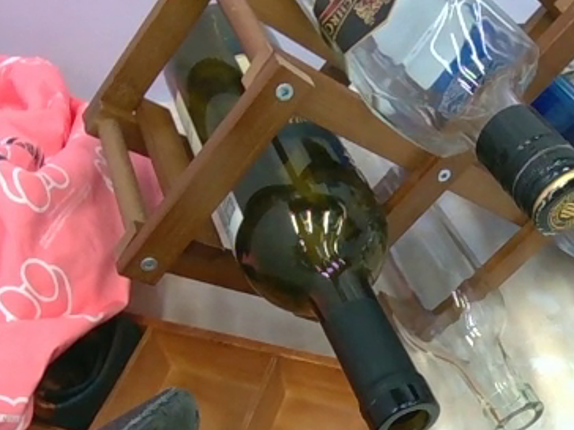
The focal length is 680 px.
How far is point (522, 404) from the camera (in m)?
0.363
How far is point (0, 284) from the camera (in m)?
0.346
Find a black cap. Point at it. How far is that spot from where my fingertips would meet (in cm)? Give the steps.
Where the fingertips would meet: at (389, 406), depth ≈ 14.9 cm
Black cap: at (529, 156), depth ≈ 24.8 cm
Ahead = object depth − fingertip depth = 24.8 − 14.9 = 9.9 cm
Right of the fingertips ≈ 5.1 cm
Down from the fingertips ≈ -7.8 cm
Straight-line distance = √(ahead² + right² + down²) = √(9.9² + 5.1² + (-7.8)²) = 13.6 cm
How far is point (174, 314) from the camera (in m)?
0.499
